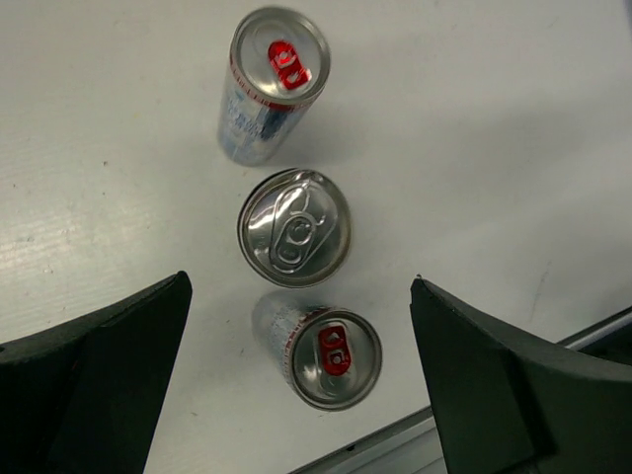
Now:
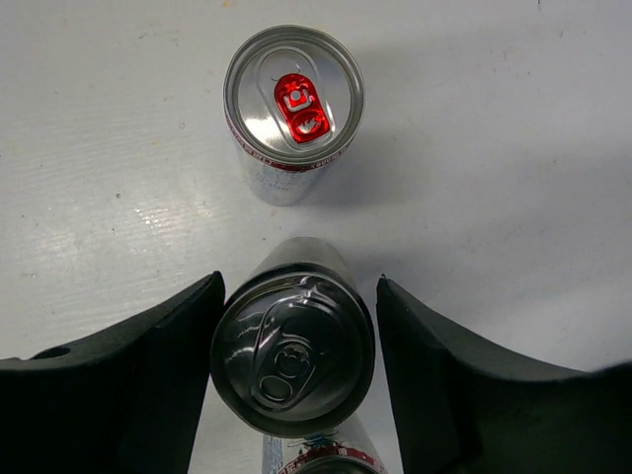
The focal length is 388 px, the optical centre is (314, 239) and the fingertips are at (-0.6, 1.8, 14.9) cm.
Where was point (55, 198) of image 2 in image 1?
[45, 168]
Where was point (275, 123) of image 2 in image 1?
[269, 76]
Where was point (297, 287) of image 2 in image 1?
[295, 181]
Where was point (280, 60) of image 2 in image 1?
[269, 32]
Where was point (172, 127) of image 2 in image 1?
[150, 103]
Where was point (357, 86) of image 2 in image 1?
[325, 51]
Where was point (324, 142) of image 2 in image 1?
[304, 90]
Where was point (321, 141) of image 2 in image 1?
[302, 89]
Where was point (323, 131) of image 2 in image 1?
[303, 81]
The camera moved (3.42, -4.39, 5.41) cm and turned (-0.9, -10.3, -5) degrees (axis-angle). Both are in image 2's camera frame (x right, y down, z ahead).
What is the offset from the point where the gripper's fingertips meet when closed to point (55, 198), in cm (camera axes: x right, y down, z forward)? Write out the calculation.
Same point in image 1: (45, 168)
Lens distortion: small
With the camera's turn undone = (45, 168) rotated by (0.9, 10.3, 5) degrees = (143, 151)
Parallax in x = 143 - 55 = 88 px
Pixels from centre = 143 - 314 = -171 px
Depth = (focal length · move right - pixels from centre · move ahead) / parallax = (388 · 3.42 - (-171) · 5.41) / 88 = (1326.96 - (-925.11)) / 88 = 2252.07 / 88 = 25.6 cm
Right of the camera ≈ -17.3 cm
Down from the camera ≈ -2.7 cm
Offset = (right, down, depth) - fingertips = (-17.3, -2.7, 25.6) - (-0.6, 1.8, 14.9) = (-16.7, -4.5, 10.7) cm
Would the fingertips close on that exact spot? no
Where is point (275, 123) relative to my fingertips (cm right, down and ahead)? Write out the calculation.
Same point in image 1: (269, 76)
Lens distortion: small
With the camera's turn undone = (269, 76) rotated by (0.9, 10.3, 5) degrees = (354, 69)
Parallax in x = 354 - 275 = 79 px
Pixels from centre = 354 - 314 = 40 px
Depth = (focal length · move right - pixels from centre · move ahead) / parallax = (388 · 3.42 - 40 · 5.41) / 79 = (1326.96 - 216.4) / 79 = 1110.56 / 79 = 14.1 cm
Right of the camera = (x - centre x) · depth / focal length = (275 - 314) · 14.1 / 388 = -1.4 cm
Down from the camera = (y - centre y) · depth / focal length = (123 - 239) · 14.1 / 388 = -4.2 cm
Offset = (right, down, depth) - fingertips = (-1.4, -4.2, 14.1) - (-0.6, 1.8, 14.9) = (-0.8, -6.0, -0.8) cm
Would the fingertips close on that exact spot? no
